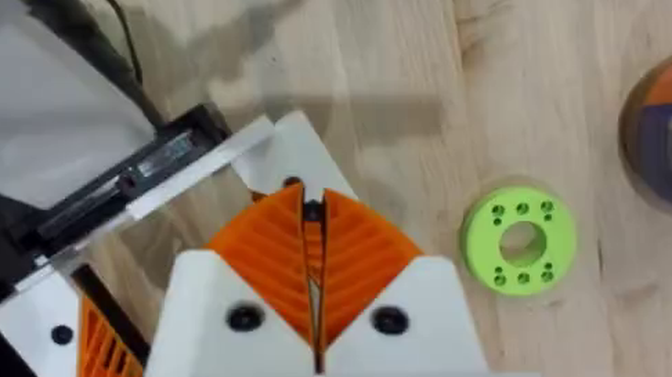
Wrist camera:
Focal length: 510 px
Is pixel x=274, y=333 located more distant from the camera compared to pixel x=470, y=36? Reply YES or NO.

NO

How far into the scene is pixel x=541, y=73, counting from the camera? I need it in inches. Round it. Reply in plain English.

Pixel x=541, y=73 appears at a camera distance of 16 in.

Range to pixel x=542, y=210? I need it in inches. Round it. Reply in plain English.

The depth of pixel x=542, y=210 is 16 in.

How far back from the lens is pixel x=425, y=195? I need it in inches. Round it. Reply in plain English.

The depth at pixel x=425, y=195 is 17 in.

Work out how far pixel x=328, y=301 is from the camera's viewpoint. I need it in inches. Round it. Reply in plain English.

From where the picture was taken, pixel x=328, y=301 is about 5 in away.

